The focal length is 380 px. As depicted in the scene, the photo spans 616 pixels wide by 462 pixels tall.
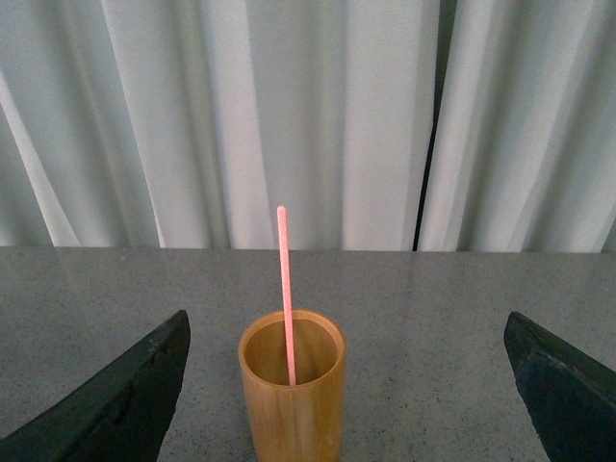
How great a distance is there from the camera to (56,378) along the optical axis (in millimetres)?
419

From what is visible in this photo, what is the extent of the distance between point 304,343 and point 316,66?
1.255 ft

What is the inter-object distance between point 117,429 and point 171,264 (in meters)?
0.57

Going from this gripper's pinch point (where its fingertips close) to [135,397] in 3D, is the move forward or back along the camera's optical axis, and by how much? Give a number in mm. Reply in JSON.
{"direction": "back", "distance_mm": 26}

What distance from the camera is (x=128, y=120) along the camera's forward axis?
1.812ft

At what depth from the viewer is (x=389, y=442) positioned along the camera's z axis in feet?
1.15

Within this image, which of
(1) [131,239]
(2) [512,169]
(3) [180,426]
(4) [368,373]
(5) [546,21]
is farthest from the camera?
(1) [131,239]

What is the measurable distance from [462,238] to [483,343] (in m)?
0.25

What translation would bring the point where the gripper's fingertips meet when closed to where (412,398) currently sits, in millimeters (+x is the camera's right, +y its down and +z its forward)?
(99, 145, 291)

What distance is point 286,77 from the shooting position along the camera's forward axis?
20.10 inches

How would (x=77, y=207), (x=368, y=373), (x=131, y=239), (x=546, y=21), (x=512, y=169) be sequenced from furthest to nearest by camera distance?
1. (x=131, y=239)
2. (x=77, y=207)
3. (x=512, y=169)
4. (x=546, y=21)
5. (x=368, y=373)

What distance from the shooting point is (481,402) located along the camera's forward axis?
38.6 centimetres

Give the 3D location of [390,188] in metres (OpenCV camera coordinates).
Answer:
(0.125, -0.073, 0.587)

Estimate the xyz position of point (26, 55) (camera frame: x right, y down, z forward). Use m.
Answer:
(-0.371, -0.237, 0.499)

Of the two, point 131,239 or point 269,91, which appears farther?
point 131,239

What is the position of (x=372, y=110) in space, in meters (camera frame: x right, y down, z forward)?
(0.089, -0.173, 0.527)

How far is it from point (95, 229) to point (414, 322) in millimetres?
537

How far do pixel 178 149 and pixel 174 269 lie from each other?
18.3 centimetres

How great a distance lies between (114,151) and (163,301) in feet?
0.91

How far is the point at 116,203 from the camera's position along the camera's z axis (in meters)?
0.67

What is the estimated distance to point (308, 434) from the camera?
0.923ft

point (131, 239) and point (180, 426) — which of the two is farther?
point (131, 239)

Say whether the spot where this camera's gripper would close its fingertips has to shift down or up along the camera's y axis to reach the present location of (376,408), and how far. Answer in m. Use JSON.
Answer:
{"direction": "down", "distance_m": 0.151}

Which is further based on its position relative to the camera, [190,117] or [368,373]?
[190,117]

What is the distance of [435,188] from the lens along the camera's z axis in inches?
23.33

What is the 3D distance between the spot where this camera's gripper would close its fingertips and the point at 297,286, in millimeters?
461

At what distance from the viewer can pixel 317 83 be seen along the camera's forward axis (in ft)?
1.77
